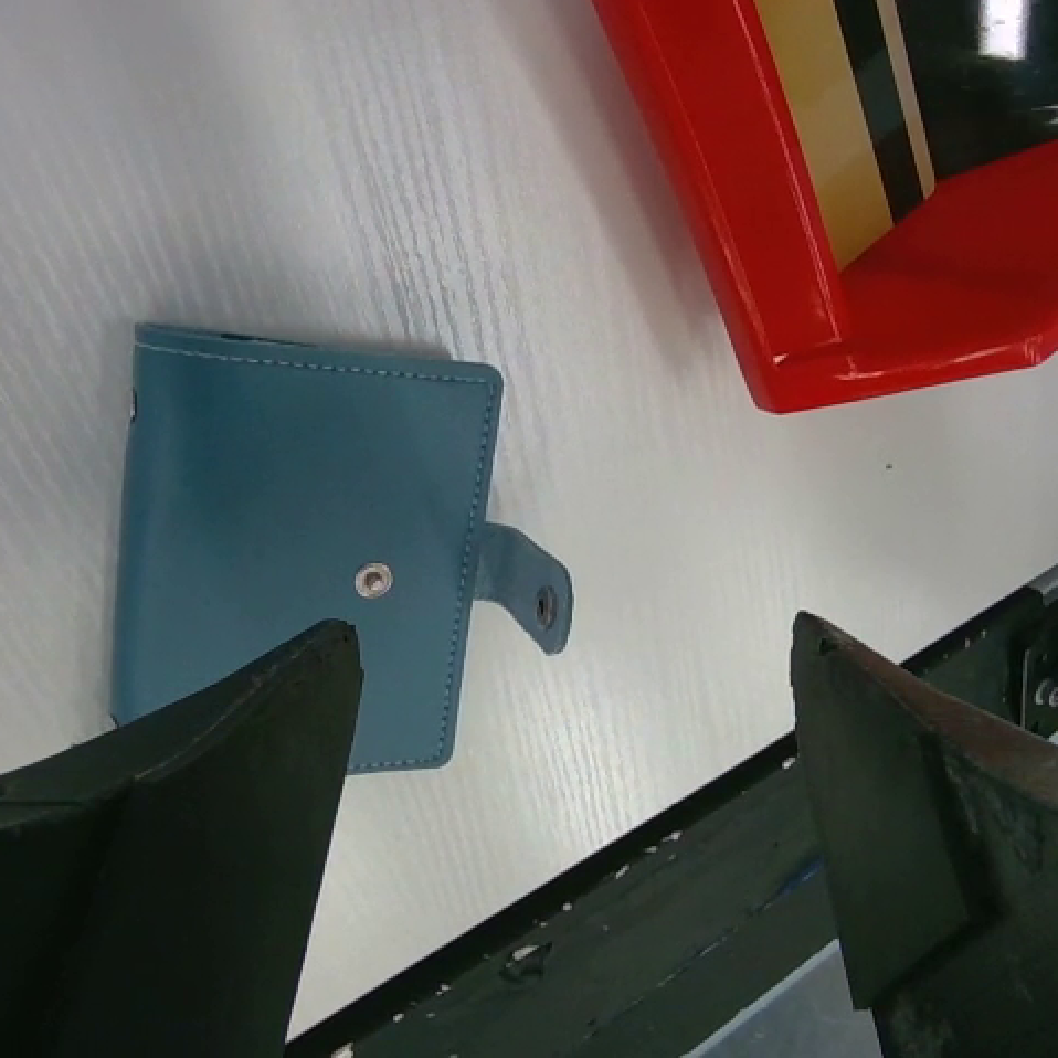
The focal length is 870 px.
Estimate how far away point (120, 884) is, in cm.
7.2
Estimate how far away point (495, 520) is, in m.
0.23
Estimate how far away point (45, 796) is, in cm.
7.3
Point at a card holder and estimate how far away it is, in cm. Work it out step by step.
Position in the image: (305, 484)
Edges: (122, 533), (572, 586)
Apparent span = sqrt((572 - 122)^2 + (586 - 533)^2) = 453 px
Actual span: about 9.3 cm
Depth = focal length * actual span / apparent span = 870 * 9.3 / 453 = 17.9 cm
